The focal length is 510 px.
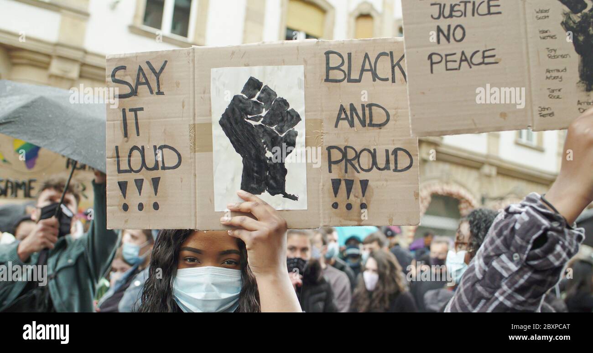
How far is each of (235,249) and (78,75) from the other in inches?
303

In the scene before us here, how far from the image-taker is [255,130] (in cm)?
193

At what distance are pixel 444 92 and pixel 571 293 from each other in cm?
570

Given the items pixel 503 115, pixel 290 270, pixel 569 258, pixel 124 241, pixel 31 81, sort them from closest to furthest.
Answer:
pixel 569 258, pixel 503 115, pixel 290 270, pixel 124 241, pixel 31 81

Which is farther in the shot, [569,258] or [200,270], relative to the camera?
[200,270]

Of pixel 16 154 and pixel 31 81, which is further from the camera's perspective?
pixel 31 81

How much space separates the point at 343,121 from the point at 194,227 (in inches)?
27.2

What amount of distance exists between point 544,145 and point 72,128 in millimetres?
15550

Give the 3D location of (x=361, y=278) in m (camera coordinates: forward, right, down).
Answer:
(5.53, 0.70, 1.10)

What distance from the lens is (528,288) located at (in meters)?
1.22

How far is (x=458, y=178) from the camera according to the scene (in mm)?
13703

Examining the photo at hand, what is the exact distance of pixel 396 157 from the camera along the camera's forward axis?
1915mm

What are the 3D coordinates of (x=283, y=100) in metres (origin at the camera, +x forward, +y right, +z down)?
(1.92, -0.05, -0.29)

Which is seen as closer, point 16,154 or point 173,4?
point 16,154

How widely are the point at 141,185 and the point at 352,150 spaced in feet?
2.73

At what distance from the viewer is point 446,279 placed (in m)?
4.91

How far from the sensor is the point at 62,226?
352 centimetres

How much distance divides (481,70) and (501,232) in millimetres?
612

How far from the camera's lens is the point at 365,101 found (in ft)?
6.34

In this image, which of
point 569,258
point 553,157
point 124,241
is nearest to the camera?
point 569,258

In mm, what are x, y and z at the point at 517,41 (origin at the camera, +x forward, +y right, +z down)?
(1649, 714, -438)

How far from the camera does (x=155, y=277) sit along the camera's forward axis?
231 centimetres

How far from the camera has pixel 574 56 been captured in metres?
1.60
